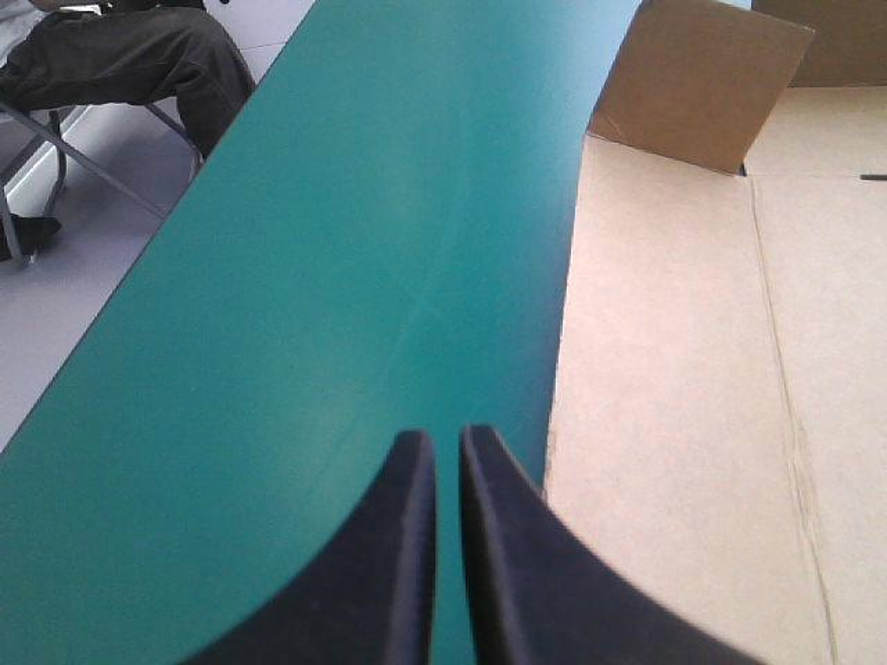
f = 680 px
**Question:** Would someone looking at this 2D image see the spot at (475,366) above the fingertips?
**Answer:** Yes.

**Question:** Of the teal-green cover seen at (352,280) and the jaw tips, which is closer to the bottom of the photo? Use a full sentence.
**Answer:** The jaw tips are nearer the bottom of the photo than the teal-green cover seen at (352,280).

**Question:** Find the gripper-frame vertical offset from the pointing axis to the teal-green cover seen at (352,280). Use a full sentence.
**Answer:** The TCP, moving up or down in the gripper's own frame to center on the teal-green cover seen at (352,280), needs to go 51 millimetres down.

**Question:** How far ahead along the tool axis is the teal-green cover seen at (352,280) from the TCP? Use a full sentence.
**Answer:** Along the tool axis, the teal-green cover sits beyond the tool tip by 252 millimetres.

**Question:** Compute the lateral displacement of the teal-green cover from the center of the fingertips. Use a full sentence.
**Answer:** To be in line with the teal-green cover, the fingertips should slide 46 millimetres left.

